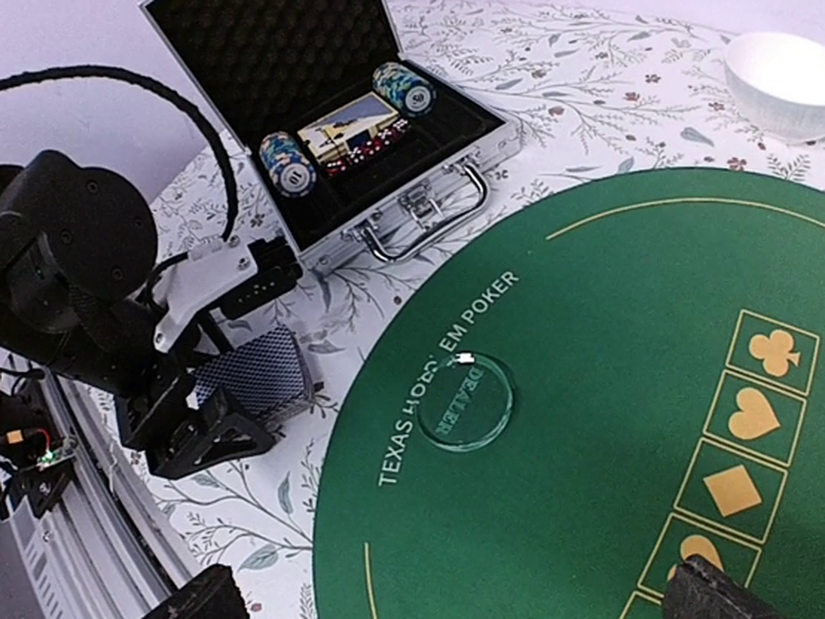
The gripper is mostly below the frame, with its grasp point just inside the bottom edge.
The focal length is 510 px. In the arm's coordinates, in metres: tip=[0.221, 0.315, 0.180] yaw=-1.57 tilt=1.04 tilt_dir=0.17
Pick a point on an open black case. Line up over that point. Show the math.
Open black case: at (342, 131)
Spot straight below the gripper: (545, 610)
Error right in the image ≈ -0.141 m
Error up in the image ≈ 0.405 m
Image right, in the arm's axes = (cos(yaw), sin(yaw)) = (cos(-1.57), sin(-1.57)) = (0.001, -1.000)
Image up, in the arm's axes = (-sin(yaw), cos(yaw)) = (1.000, 0.001)
Move = error right * image right + error up * image up = -0.141 * (0.001, -1.000) + 0.405 * (1.000, 0.001) = (0.405, 0.141) m
Goal = tip + move = (0.221, 0.315) + (0.405, 0.141) = (0.626, 0.456) m
Length of the move = sqrt(0.405^2 + 0.141^2) = 0.429 m
Lined up to begin with (within 0.02 m)? 0.429 >= 0.02, so no
